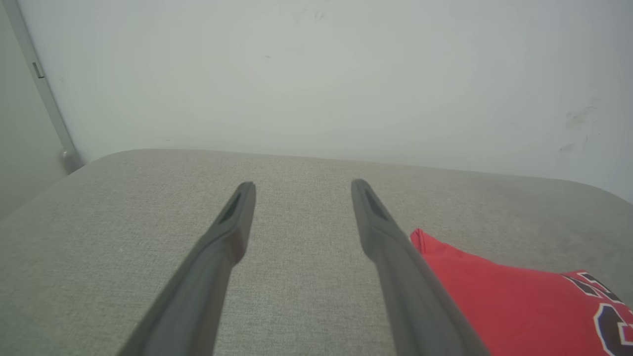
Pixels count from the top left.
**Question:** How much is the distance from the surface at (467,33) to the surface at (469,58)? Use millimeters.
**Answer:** Around 55 millimeters

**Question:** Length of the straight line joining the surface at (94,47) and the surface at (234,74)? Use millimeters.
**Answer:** Around 337 millimeters

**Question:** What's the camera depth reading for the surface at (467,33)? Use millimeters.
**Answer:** Around 541 millimeters

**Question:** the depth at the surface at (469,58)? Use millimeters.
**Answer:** Around 566 millimeters

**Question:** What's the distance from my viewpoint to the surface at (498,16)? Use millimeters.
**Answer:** Around 524 millimeters

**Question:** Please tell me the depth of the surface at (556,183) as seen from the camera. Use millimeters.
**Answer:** Around 492 millimeters

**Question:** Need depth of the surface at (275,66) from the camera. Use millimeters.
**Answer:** Around 570 millimeters

